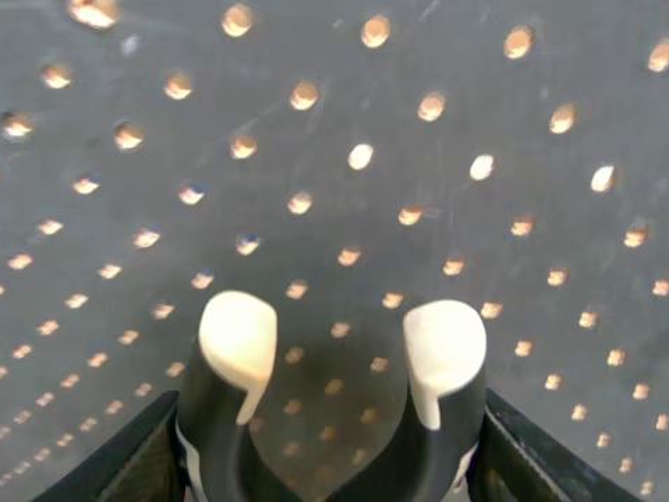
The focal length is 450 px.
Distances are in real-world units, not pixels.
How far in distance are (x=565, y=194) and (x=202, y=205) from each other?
94mm

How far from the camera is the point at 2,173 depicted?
0.119m

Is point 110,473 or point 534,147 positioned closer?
point 110,473

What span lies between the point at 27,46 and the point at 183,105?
0.039 meters

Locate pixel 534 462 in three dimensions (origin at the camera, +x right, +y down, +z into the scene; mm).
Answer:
(32, 33, 72)

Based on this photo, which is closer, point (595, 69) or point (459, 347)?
point (459, 347)

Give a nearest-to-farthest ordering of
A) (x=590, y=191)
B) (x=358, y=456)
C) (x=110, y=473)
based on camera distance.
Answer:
(x=110, y=473) < (x=590, y=191) < (x=358, y=456)

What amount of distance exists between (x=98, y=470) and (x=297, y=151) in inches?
3.14

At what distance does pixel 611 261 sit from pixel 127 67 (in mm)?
134

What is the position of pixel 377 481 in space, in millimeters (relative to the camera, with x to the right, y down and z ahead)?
(9, 49, 96)

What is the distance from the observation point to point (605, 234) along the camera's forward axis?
121mm

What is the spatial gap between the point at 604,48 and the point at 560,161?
25 mm

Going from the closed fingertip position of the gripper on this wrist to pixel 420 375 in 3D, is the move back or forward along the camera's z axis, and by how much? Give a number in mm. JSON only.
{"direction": "back", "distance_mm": 18}

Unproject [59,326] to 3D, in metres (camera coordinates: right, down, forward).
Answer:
(-0.090, 0.025, 0.143)

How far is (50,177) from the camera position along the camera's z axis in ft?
0.392

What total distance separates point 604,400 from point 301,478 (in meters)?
0.111

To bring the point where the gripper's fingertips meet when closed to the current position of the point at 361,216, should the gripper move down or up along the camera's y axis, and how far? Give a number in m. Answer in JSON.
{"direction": "up", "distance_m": 0.045}

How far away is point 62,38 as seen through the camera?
0.340ft

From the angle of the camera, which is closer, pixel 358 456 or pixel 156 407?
pixel 156 407

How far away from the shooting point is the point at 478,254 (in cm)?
12.5

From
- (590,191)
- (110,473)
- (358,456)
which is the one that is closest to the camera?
(110,473)

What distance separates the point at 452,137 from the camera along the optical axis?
0.111 meters

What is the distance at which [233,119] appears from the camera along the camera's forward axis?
0.363 ft

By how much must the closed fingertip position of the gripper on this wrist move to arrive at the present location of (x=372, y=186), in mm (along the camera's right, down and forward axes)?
(14, -53, 21)

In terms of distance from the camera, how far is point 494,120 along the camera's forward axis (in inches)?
4.27

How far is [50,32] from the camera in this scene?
0.338ft

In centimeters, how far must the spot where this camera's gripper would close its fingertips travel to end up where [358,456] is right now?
8.3
